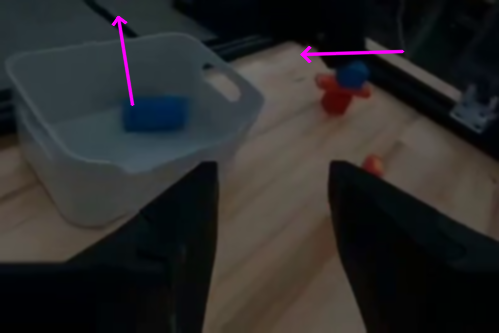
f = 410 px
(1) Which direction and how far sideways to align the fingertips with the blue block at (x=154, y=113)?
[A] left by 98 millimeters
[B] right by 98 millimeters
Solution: [A]
